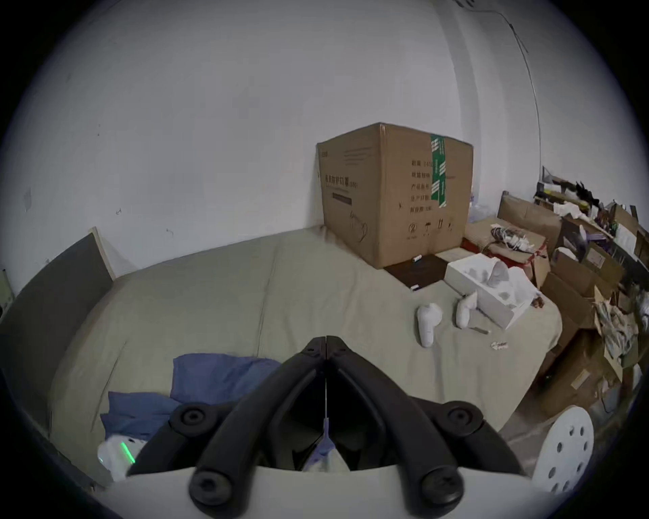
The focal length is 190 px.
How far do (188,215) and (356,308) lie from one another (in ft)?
3.24

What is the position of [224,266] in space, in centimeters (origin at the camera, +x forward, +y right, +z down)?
(77.4, -44.1, 2.7)

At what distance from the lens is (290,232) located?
3.593 ft

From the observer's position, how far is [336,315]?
48.3 cm

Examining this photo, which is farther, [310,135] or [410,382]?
[310,135]

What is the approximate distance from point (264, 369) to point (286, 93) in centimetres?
120.2

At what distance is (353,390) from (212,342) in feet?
1.57

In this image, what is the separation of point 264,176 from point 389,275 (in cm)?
80.8

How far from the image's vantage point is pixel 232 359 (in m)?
0.36

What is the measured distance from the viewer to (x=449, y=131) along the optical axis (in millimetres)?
1199

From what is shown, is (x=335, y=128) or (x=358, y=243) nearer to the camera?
(x=358, y=243)

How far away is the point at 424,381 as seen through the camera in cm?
29.0

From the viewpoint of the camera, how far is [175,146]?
68.5 cm

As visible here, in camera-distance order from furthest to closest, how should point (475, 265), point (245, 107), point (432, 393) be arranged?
point (245, 107)
point (475, 265)
point (432, 393)

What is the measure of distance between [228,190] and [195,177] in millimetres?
202

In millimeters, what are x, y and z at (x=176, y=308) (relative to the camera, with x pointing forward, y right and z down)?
(522, -511, 167)

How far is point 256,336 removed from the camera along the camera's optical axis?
430 millimetres

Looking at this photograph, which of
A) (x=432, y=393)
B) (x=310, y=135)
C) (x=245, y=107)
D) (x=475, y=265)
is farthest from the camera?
(x=310, y=135)

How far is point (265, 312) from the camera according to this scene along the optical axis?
1.658 feet

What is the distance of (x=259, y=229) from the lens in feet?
3.48

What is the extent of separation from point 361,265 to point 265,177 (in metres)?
0.70

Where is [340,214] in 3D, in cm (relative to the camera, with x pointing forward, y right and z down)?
(89.2, 7.8, -21.4)

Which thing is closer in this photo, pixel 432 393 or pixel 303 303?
pixel 432 393
